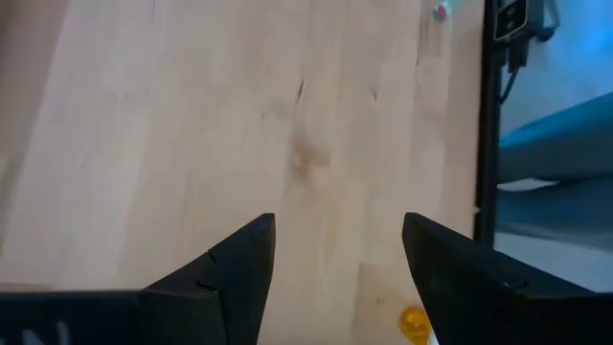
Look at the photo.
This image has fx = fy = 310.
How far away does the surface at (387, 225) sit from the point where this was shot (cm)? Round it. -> 35cm
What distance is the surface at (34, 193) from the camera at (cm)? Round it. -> 28cm
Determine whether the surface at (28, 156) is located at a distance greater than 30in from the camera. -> nope
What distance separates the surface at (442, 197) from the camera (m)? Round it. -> 0.37m
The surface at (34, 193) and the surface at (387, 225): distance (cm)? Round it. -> 35cm
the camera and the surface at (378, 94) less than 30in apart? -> yep
